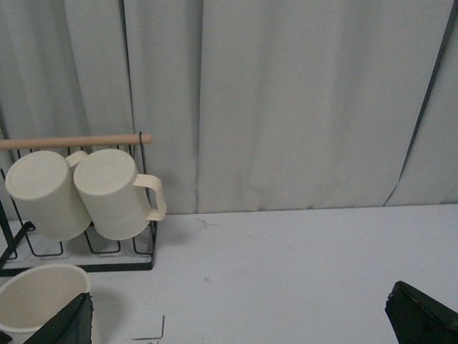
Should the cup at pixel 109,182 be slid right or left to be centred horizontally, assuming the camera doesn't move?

Right

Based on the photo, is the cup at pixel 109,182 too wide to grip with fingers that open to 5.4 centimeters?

Yep

